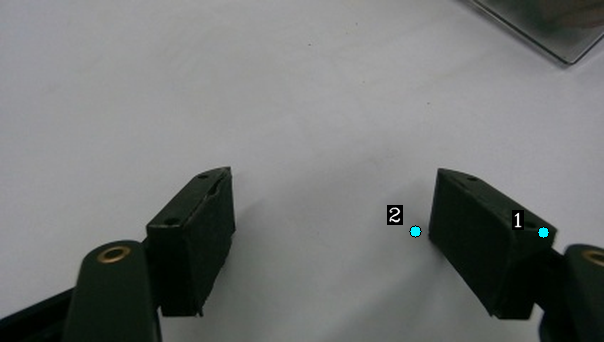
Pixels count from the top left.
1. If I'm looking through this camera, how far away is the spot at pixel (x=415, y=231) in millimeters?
137 mm
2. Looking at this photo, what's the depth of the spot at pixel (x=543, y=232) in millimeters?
67 mm
